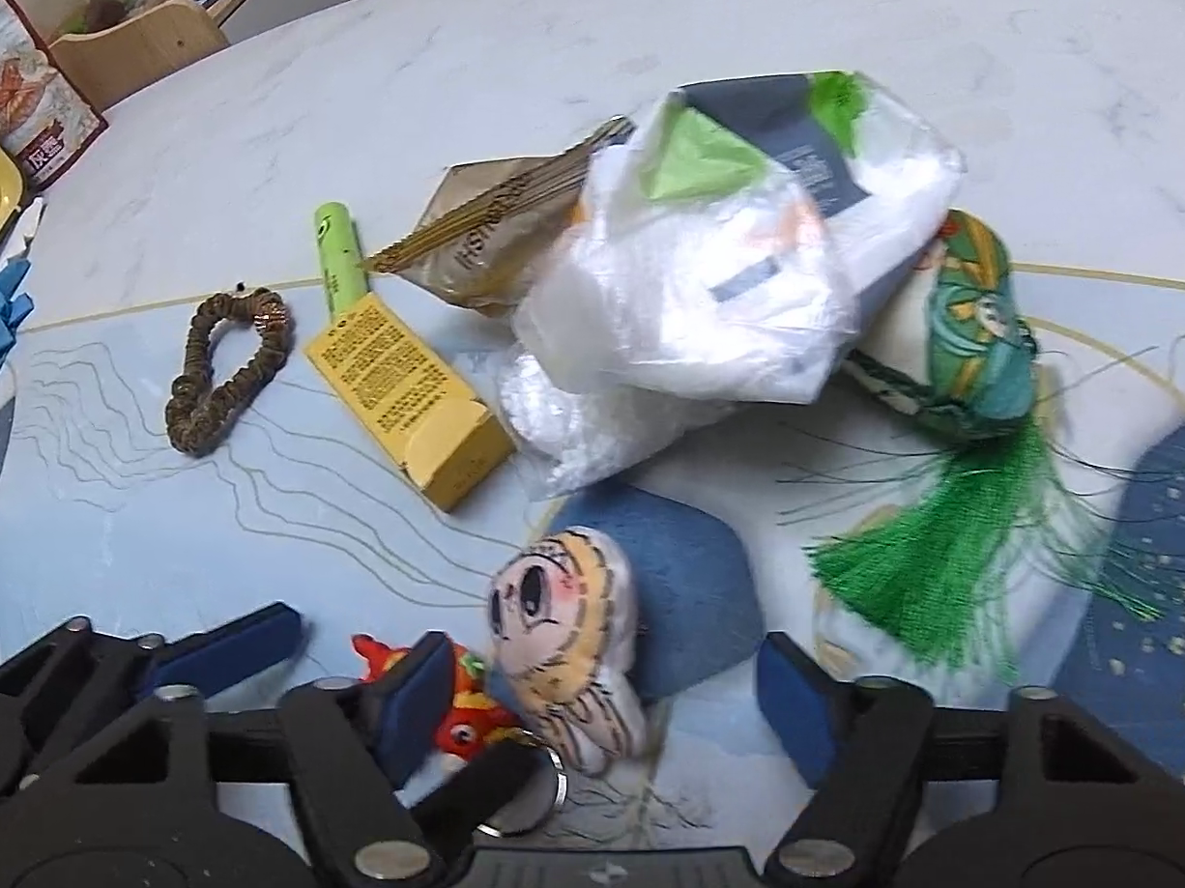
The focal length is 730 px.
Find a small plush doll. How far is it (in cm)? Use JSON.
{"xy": [562, 604], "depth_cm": 15.1}
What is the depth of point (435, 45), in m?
0.37
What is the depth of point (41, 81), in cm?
44.1
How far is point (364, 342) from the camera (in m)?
0.22
